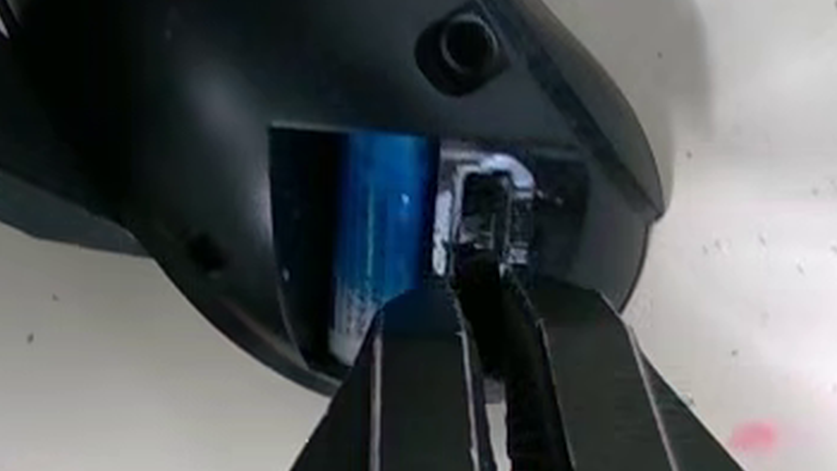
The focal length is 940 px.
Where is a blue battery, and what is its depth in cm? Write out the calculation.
Location: (388, 168)
Endpoints: (339, 245), (424, 254)
Size in pixels = sqrt((424 - 339)^2 + (254 - 245)^2) = 85 px
Real size ≈ 1.0 cm
Depth = focal length * real size / size in pixels = 940 * 1.0 / 85 = 11.1 cm
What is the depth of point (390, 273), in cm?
11.2
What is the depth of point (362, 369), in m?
0.084
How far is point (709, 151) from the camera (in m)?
0.125
